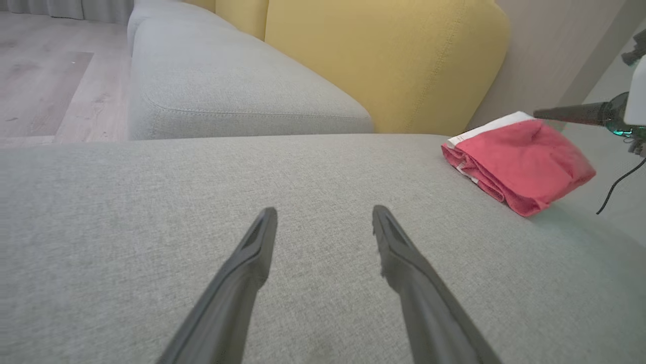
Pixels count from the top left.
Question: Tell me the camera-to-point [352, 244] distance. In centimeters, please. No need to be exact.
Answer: 19 cm

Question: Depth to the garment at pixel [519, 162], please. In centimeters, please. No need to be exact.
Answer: 32 cm

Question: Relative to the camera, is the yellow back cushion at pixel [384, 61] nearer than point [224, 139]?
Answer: nope

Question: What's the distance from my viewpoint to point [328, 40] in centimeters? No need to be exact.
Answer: 89 cm

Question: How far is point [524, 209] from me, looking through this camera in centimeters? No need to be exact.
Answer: 30 cm

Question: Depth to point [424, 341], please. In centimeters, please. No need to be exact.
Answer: 6 cm

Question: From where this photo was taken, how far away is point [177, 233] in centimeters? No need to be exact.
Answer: 16 cm

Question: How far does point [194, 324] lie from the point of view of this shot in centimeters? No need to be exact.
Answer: 6 cm

